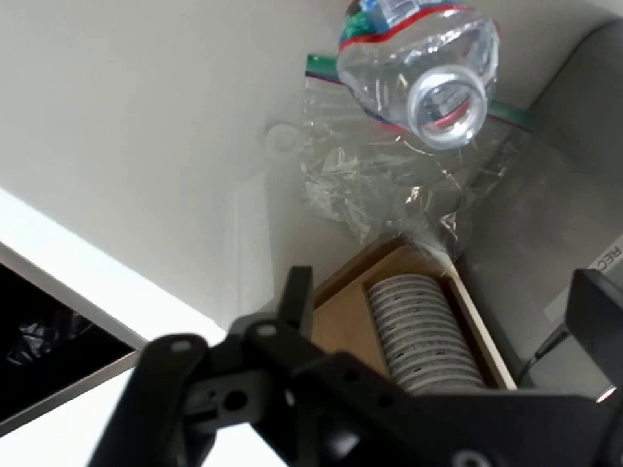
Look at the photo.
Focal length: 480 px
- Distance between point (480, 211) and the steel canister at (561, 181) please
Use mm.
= 89
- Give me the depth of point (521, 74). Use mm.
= 360
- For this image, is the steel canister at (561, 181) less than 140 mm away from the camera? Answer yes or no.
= no
